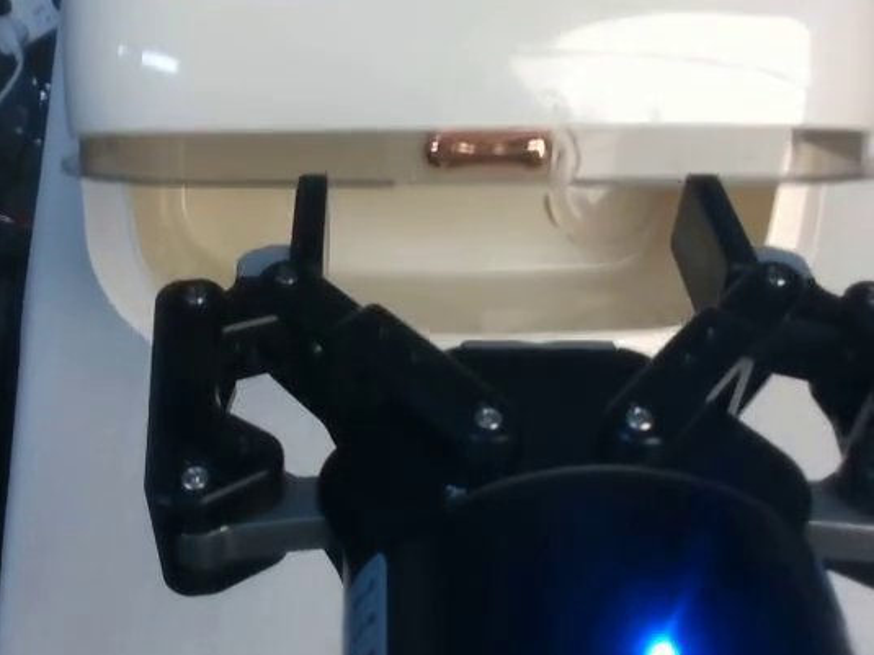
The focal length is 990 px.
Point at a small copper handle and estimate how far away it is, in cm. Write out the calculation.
Location: (489, 149)
Endpoints: (423, 150), (551, 150)
Size in the image = 551 - 423 = 128 px
Real size ≈ 4.4 cm
Distance = focal length * real size / size in the image = 990 * 4.4 / 128 = 34.0 cm
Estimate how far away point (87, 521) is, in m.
0.668
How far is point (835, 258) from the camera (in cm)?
61.4
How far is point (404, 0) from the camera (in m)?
0.330
